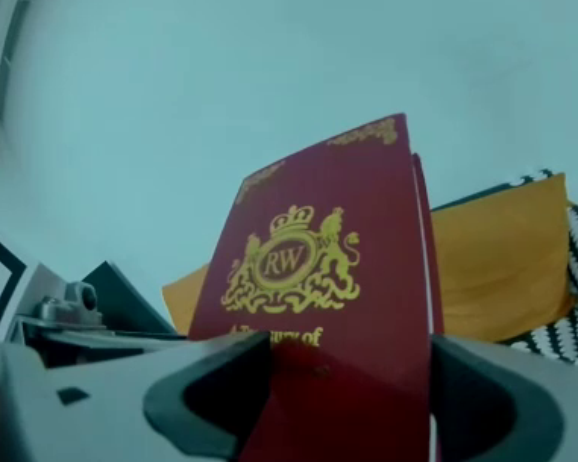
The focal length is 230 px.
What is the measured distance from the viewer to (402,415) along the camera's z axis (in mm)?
56

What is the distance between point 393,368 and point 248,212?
12.2 cm

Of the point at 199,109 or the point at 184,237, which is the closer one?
the point at 199,109

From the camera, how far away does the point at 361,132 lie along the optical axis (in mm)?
129

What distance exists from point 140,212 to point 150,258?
30.0 cm

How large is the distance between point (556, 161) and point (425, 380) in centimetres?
81.1

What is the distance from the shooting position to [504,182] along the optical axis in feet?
1.50

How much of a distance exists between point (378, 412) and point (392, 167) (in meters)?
0.11

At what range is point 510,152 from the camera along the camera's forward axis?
16.37 inches

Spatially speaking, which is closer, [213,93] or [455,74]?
[455,74]

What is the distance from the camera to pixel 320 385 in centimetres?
7.9

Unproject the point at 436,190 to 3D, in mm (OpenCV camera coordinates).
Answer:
(414, -118, 555)

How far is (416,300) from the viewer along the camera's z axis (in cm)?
7.3

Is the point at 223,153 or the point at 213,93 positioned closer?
the point at 213,93

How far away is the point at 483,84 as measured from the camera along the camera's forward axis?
0.37m

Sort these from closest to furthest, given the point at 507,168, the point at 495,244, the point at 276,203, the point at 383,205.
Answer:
1. the point at 383,205
2. the point at 276,203
3. the point at 495,244
4. the point at 507,168

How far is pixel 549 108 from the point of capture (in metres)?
0.31

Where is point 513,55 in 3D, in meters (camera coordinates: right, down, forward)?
(0.522, -0.447, 0.298)

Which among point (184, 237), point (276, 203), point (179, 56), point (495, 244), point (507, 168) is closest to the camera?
point (276, 203)

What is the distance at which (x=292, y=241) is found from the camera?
0.12 metres

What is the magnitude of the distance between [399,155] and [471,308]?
532 millimetres

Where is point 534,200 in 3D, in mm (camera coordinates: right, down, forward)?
(548, -67, 328)

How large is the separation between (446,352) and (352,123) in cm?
61.0
